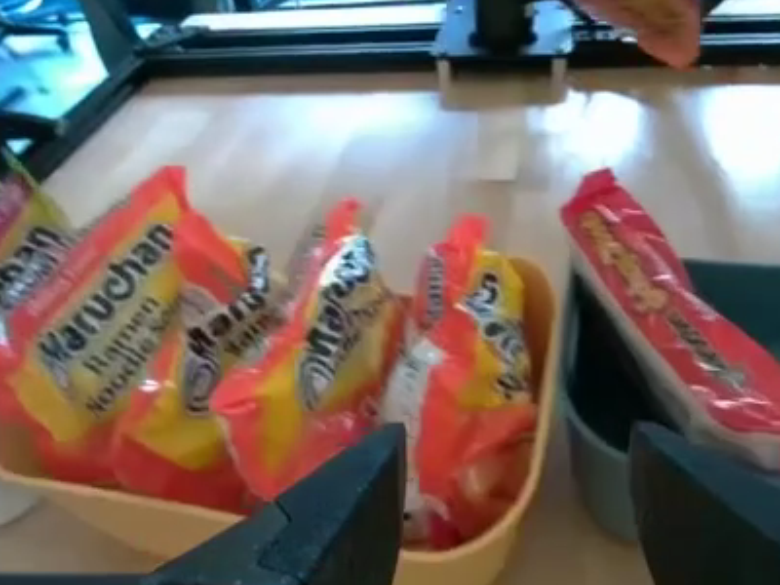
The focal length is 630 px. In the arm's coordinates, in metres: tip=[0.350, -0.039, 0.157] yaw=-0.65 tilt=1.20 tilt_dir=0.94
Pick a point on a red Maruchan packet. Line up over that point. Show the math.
Red Maruchan packet: at (743, 408)
Spot straight below the gripper: below the image
Error right in the image ~ 0.069 m
Error up in the image ~ 0.053 m
Image right, in the arm's axes = (cos(yaw), sin(yaw)) = (cos(-0.65), sin(-0.65)) = (0.796, -0.605)
Image up, in the arm's axes = (-sin(yaw), cos(yaw)) = (0.605, 0.796)
Move = error right * image right + error up * image up = 0.069 * (0.796, -0.605) + 0.053 * (0.605, 0.796) = (0.087, 0.000) m
Target = tip + move = (0.350, -0.039) + (0.087, 0.000) = (0.437, -0.039) m
Length of the move = sqrt(0.087**2 + 0.000**2) = 0.087 m
Lined up to begin with (within 0.02 m)? 0.087 >= 0.02, so no
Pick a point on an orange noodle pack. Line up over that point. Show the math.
Orange noodle pack: at (170, 455)
Spot straight below the gripper: below the image
Error right in the image ~ -0.106 m
Error up in the image ~ 0.057 m
Image right, in the arm's axes = (cos(yaw), sin(yaw)) = (cos(-0.65), sin(-0.65)) = (0.796, -0.605)
Image up, in the arm's axes = (-sin(yaw), cos(yaw)) = (0.605, 0.796)
Move = error right * image right + error up * image up = -0.106 * (0.796, -0.605) + 0.057 * (0.605, 0.796) = (-0.050, 0.110) m
Target = tip + move = (0.350, -0.039) + (-0.050, 0.110) = (0.300, 0.071) m
Length of the move = sqrt((-0.050)**2 + 0.110**2) = 0.121 m
Lined up to begin with (within 0.02 m)? 0.121 >= 0.02, so no
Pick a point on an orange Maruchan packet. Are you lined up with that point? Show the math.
Orange Maruchan packet: at (291, 400)
Spot straight below the gripper: below the image
Error right in the image ~ -0.063 m
Error up in the image ~ 0.061 m
Image right, in the arm's axes = (cos(yaw), sin(yaw)) = (cos(-0.65), sin(-0.65)) = (0.796, -0.605)
Image up, in the arm's axes = (-sin(yaw), cos(yaw)) = (0.605, 0.796)
Move = error right * image right + error up * image up = -0.063 * (0.796, -0.605) + 0.061 * (0.605, 0.796) = (-0.013, 0.087) m
Target = tip + move = (0.350, -0.039) + (-0.013, 0.087) = (0.337, 0.048) m
Length of the move = sqrt((-0.013)**2 + 0.087**2) = 0.088 m
Lined up (within 0.02 m)? 0.088 >= 0.02, so no
